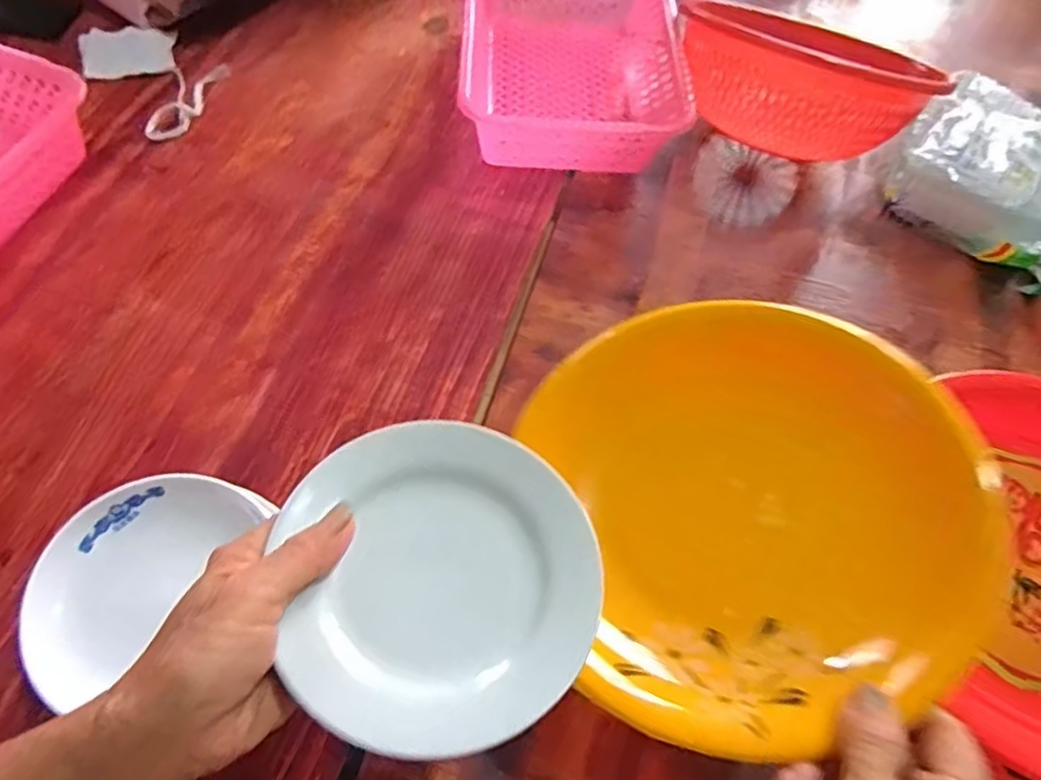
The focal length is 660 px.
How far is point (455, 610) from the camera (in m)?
0.288
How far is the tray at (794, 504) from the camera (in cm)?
35.9
